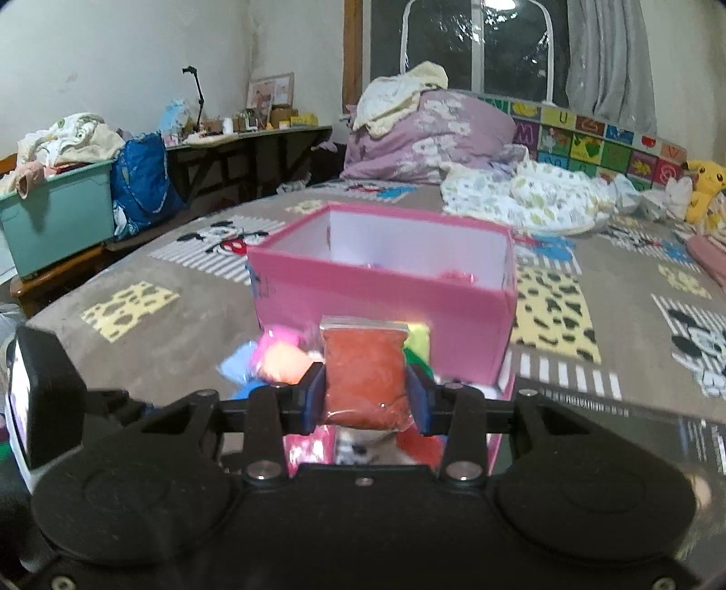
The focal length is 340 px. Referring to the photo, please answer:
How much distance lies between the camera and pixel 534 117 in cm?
137.3

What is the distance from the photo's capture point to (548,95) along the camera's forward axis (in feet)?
4.271

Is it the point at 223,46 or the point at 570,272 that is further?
the point at 223,46

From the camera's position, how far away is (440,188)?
44.97 inches

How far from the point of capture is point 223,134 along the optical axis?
1.284 metres

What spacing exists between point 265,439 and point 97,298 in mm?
584

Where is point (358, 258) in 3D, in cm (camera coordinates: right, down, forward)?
(-1.0, -5.5, 53.9)

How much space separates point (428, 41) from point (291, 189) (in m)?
1.164

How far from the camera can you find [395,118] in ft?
4.025

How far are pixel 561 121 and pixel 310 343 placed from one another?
1.691m

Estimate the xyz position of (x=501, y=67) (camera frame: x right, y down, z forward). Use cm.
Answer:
(70.9, -117.2, 136.3)

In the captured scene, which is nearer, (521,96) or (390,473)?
(390,473)

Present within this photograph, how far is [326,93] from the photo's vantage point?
5.947 feet

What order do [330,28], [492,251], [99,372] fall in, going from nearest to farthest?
[99,372] < [492,251] < [330,28]

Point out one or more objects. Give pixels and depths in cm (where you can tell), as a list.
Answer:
- orange-red clay bag (365, 376): 13.5 cm
- open pink box (386, 295): 30.7 cm
- teal bin (54, 218)
- desk (254, 145): 212.1 cm

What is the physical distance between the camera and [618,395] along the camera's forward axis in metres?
0.287

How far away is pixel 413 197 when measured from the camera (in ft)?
3.410

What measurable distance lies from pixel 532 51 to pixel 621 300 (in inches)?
59.18
